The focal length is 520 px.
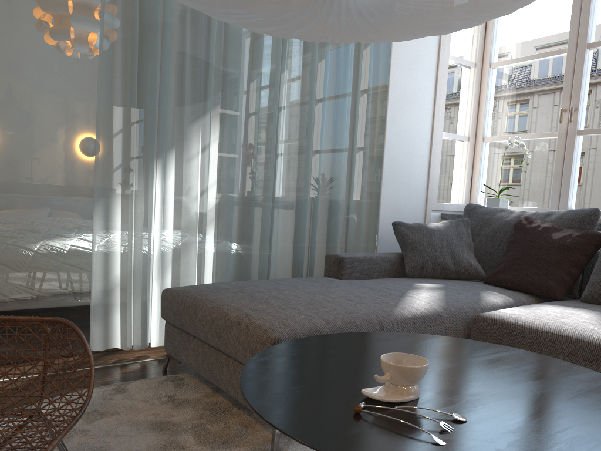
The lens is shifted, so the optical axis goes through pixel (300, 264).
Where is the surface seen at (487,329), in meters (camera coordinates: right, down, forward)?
(0.77, 0.27, 2.13)

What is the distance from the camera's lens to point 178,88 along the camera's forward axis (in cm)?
252

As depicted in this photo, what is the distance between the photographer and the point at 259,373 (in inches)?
42.3

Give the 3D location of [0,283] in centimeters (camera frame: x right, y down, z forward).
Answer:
(-126, 8, 218)

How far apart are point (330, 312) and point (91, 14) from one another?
1654mm

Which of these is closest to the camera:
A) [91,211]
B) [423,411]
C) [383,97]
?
[423,411]

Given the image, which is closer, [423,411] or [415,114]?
[423,411]

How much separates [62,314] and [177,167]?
0.88 m

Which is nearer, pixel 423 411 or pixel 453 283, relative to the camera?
pixel 423 411

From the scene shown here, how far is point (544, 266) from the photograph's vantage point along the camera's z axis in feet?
8.52

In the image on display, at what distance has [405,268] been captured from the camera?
2960mm

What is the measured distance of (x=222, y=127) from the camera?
106 inches

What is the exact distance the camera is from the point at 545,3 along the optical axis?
87.5 feet

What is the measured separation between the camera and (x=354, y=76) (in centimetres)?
315

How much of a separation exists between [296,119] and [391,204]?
928mm

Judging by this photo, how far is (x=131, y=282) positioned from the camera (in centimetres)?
251

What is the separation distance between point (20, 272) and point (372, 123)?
2.17m

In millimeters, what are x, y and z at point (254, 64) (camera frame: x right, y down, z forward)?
(-244, -1055, 2745)

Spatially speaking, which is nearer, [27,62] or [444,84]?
[27,62]

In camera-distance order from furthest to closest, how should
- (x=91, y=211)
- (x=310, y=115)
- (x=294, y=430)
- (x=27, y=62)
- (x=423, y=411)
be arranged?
(x=310, y=115), (x=91, y=211), (x=27, y=62), (x=423, y=411), (x=294, y=430)

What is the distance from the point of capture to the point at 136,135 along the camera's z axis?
243 cm

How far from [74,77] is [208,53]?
66 cm

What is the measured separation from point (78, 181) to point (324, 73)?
5.01 ft
